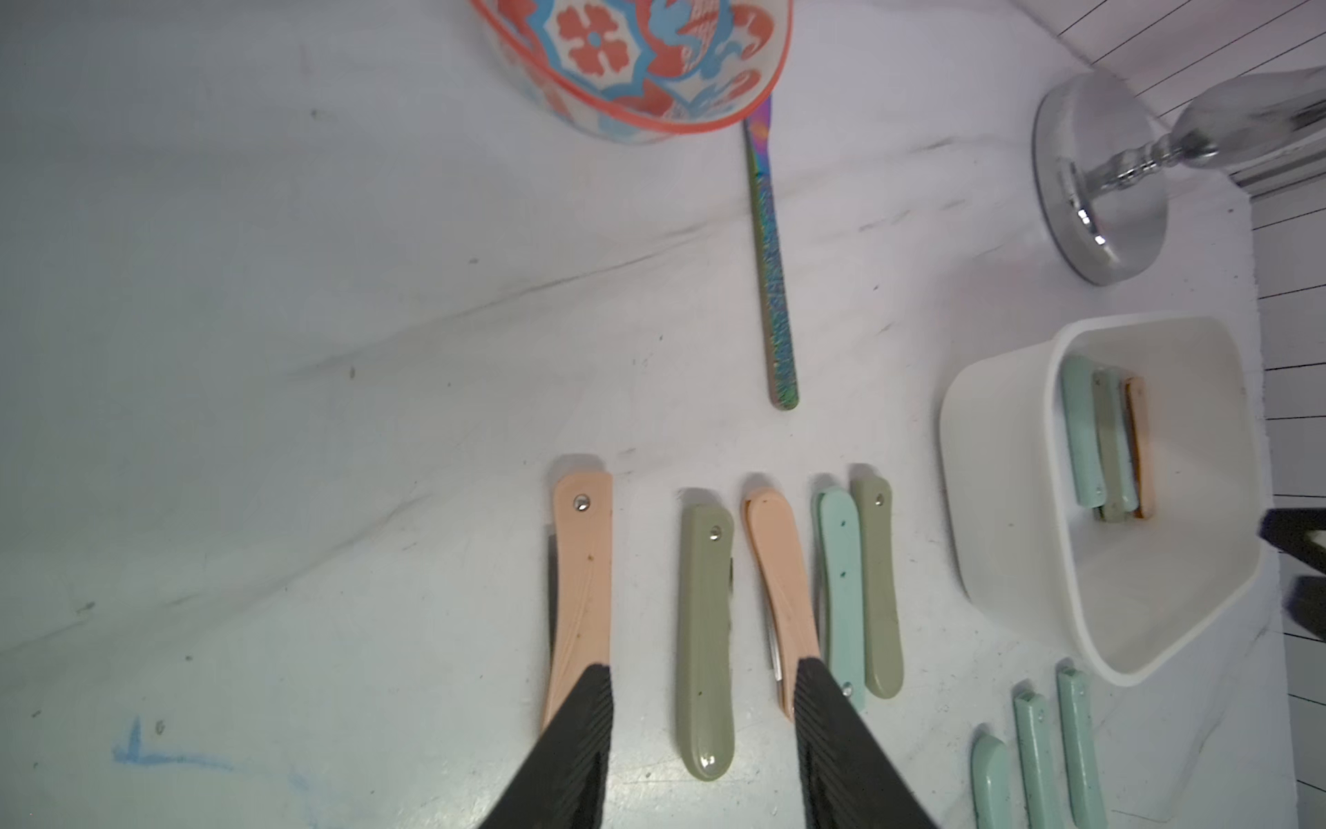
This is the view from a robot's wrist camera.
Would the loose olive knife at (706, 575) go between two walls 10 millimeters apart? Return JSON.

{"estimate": false}

